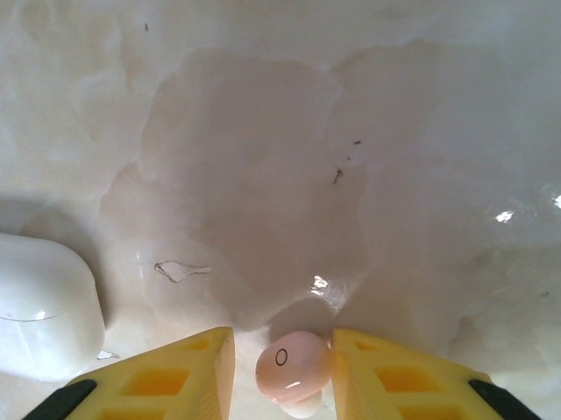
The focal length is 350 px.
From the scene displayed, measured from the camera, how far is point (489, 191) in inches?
2.68

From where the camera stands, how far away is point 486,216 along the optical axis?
70 mm

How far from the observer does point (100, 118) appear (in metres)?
0.08

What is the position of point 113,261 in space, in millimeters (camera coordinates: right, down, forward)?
(-48, 14, 99)

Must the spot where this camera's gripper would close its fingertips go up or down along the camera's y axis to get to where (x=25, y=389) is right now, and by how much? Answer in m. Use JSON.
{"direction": "down", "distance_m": 0.037}

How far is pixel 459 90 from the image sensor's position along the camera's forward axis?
0.06m

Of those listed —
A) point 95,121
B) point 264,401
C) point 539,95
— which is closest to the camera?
point 539,95

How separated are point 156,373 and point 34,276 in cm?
4.2

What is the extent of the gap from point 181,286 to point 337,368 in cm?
4.7

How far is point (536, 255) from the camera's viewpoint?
0.07 metres

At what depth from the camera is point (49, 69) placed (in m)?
0.08

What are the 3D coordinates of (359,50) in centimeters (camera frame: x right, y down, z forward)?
(1.5, -3.0, 6.4)

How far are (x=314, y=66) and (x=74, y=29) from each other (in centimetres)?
5.3

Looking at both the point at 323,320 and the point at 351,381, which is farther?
the point at 323,320

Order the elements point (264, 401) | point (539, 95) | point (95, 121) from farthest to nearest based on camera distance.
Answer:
1. point (264, 401)
2. point (95, 121)
3. point (539, 95)

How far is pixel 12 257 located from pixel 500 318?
11.9 centimetres

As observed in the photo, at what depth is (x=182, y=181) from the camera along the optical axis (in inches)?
3.28

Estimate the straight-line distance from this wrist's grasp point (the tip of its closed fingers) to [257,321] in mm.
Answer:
9

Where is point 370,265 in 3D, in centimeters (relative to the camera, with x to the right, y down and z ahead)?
(2.1, 1.2, 8.1)

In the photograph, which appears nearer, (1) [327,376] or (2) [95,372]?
(2) [95,372]

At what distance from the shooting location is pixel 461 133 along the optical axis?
0.07 metres

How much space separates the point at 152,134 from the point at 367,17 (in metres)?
0.05

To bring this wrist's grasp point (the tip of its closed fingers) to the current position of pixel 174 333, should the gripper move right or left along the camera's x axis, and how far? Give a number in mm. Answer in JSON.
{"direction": "left", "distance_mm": 33}

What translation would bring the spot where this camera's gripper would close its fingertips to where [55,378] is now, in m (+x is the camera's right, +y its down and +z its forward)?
(-0.066, 0.013, 0.006)

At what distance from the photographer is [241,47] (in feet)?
0.22

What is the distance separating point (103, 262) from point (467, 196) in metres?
0.10

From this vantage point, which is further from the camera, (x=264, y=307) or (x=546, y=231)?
(x=264, y=307)
